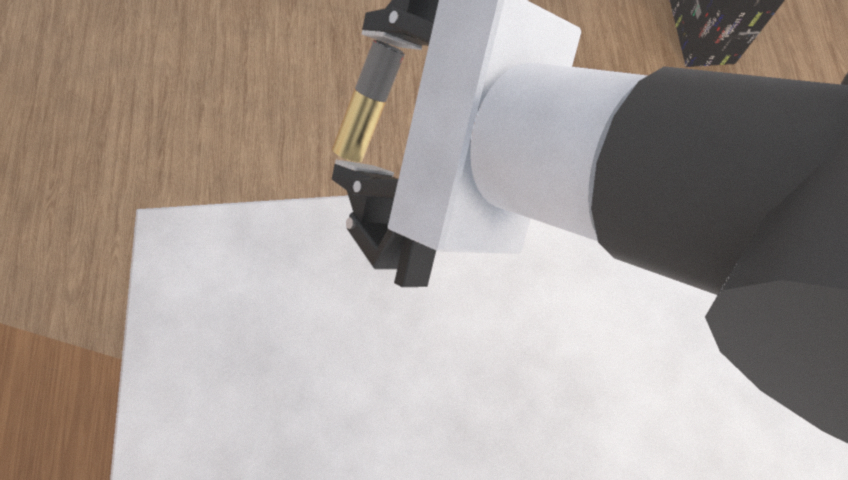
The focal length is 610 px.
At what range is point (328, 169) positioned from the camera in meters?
1.247

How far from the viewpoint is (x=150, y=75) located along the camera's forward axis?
132.7cm

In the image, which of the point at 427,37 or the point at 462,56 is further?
the point at 427,37

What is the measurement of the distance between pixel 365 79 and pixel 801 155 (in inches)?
6.71

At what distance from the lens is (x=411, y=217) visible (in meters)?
0.206

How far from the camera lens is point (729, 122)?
0.133 meters

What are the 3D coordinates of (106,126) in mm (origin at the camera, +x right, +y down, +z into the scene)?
(-668, -239, 1287)

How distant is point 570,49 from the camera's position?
8.27 inches

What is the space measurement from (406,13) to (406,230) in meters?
0.082

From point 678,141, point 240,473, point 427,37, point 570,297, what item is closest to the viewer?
point 678,141

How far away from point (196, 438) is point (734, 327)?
0.831 ft

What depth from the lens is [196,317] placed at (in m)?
0.314

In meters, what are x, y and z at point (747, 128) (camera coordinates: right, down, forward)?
(0.069, -0.024, 0.130)

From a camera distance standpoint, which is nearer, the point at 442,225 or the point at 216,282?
the point at 442,225

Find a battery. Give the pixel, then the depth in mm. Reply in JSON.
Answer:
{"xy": [368, 101], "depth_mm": 253}

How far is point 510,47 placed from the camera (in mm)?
190

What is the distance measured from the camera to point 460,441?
293 mm

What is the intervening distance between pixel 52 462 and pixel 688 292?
0.679 m
